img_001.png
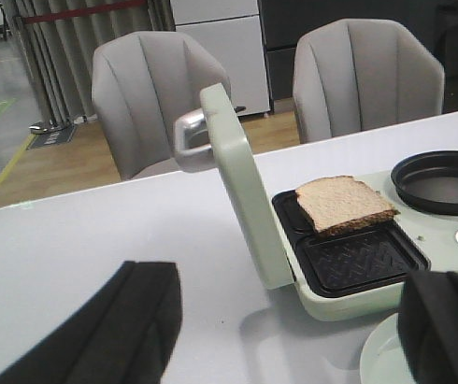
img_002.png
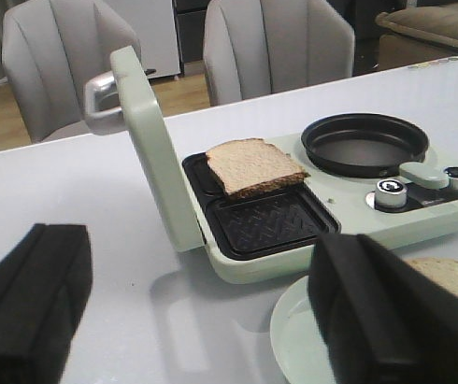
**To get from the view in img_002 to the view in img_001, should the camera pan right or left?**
Left

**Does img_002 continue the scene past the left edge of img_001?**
No

